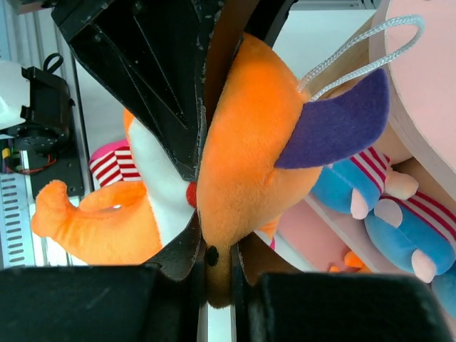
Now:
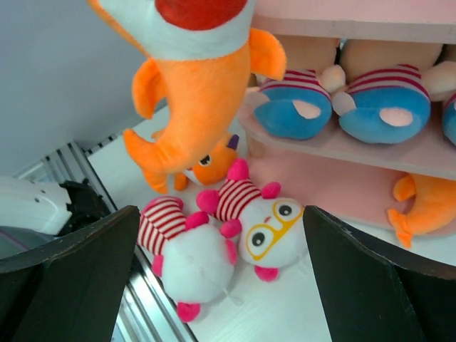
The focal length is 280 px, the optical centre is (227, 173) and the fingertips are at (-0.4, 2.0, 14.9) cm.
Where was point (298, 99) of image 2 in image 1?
[359, 189]
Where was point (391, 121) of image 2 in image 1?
[416, 268]
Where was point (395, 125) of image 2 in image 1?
[416, 274]
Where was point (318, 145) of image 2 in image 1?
[332, 217]
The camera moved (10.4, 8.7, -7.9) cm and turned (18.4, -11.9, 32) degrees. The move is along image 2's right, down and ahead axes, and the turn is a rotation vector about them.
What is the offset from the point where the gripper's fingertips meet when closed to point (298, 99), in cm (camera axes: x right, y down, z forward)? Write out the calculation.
In image 1: (359, 189)
Lens distortion: small
With the camera's turn undone = (359, 189) rotated by (-18.4, 11.9, -32) degrees = (454, 182)
Shift in x = 454 − 298 = 156 px
Pixels from centre = 454 − 227 = 227 px
Depth = (focal length × move right − pixels from centre × move ahead) ÷ shift = (280 × 10.4 − 227 × (-7.9)) ÷ 156 = (2912 − (-1793.3)) ÷ 156 = 4705.3 ÷ 156 = 30.2 cm
Right of the camera = (x − centre x) × depth ÷ focal length = (298 − 227) × 30.2 ÷ 280 = 7.7 cm
Down from the camera = (y − centre y) × depth ÷ focal length = (99 − 173) × 30.2 ÷ 280 = -8.0 cm
From the fingertips = (right, down, depth) − fingertips = (7.7, -8.0, 30.2) − (-0.4, 2.0, 14.9) = (8.1, -10.0, 15.3) cm
Would the fingertips close on that exact spot? no
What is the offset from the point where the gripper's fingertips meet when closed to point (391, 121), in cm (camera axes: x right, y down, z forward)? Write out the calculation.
In image 1: (416, 268)
Lens distortion: small
With the camera's turn undone = (416, 268) rotated by (-18.4, 11.9, -32) degrees = (607, 227)
Shift in x = 607 − 391 = 216 px
Pixels from centre = 607 − 227 = 380 px
Depth = (focal length × move right − pixels from centre × move ahead) ÷ shift = (280 × 10.4 − 380 × (-7.9)) ÷ 216 = (2912 − (-3002)) ÷ 216 = 5914 ÷ 216 = 27.4 cm
Right of the camera ≈ 16.2 cm
Down from the camera ≈ -5.1 cm
From the fingertips = (right, down, depth) − fingertips = (16.2, -5.1, 27.4) − (-0.4, 2.0, 14.9) = (16.6, -7.1, 12.5) cm
Would the fingertips close on that exact spot? no
